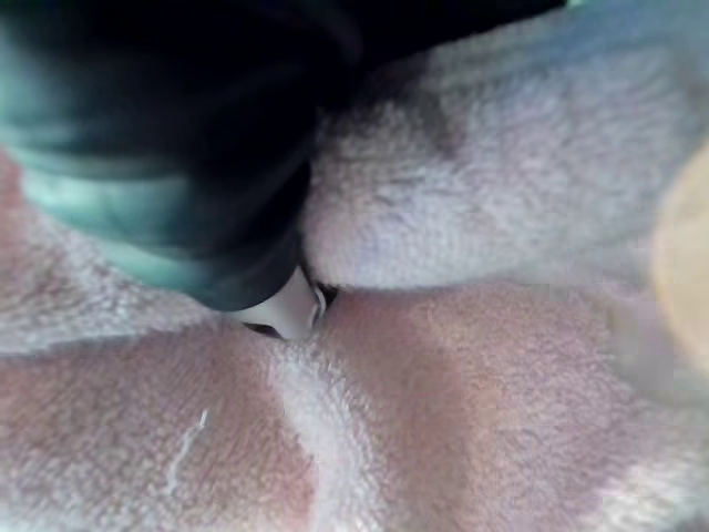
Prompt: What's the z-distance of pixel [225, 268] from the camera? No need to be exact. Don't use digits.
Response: seven centimetres

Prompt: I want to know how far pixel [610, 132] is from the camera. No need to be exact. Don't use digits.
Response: nine centimetres

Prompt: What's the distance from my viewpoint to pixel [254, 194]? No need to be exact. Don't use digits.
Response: seven centimetres

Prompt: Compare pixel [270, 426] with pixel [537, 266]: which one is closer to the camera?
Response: pixel [270, 426]

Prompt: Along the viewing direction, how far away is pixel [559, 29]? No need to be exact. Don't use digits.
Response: eight centimetres

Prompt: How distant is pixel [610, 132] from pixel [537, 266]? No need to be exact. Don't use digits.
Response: four centimetres

